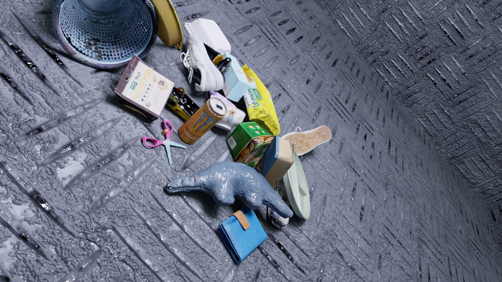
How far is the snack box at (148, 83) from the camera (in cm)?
89.3
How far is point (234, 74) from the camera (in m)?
1.166
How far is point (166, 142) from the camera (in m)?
0.897
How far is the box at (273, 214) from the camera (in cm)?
106.6
